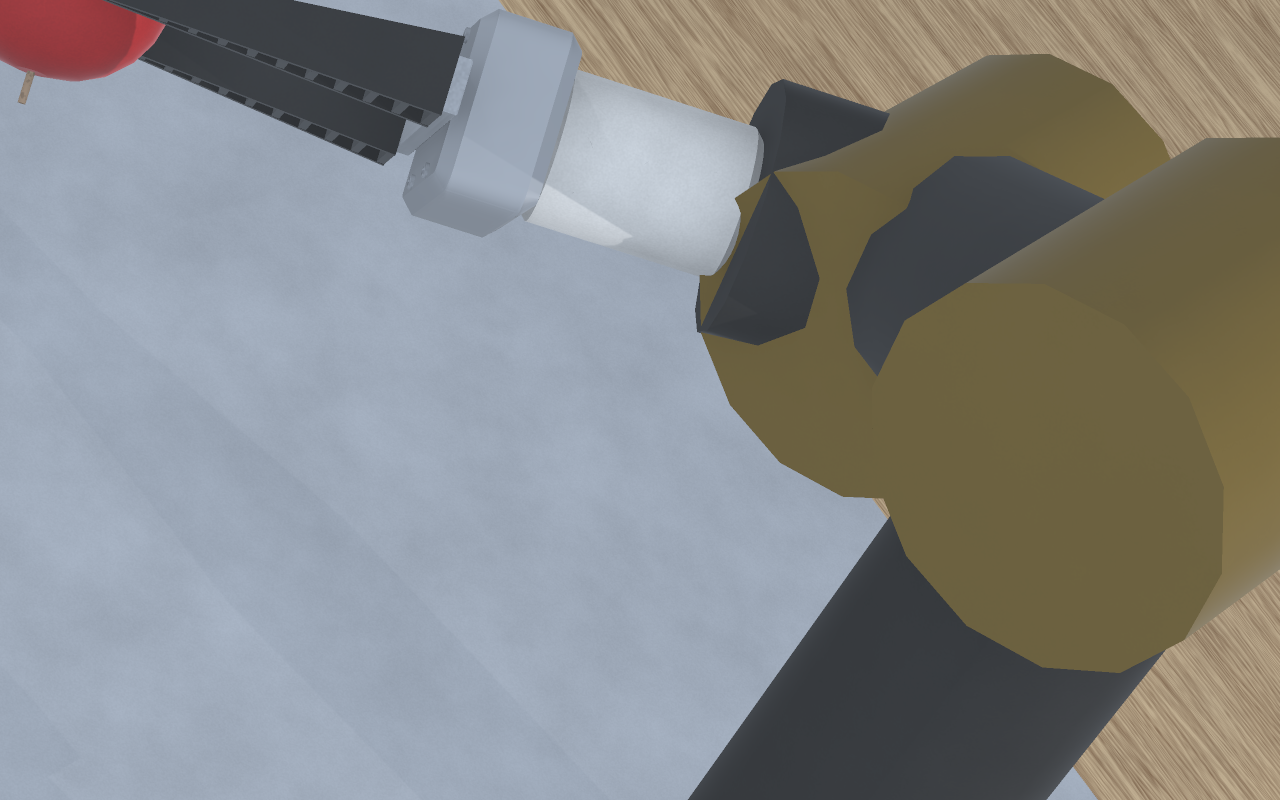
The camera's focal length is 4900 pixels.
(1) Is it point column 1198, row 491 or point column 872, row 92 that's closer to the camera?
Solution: Point column 1198, row 491
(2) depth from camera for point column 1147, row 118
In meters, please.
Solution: 3.56 metres
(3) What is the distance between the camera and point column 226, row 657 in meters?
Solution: 1.74 metres
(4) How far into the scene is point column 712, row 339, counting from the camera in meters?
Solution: 1.55 metres
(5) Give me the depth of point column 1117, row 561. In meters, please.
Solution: 1.26 metres
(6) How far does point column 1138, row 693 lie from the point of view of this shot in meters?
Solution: 3.19 metres
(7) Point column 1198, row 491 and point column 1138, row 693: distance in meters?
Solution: 1.97 metres
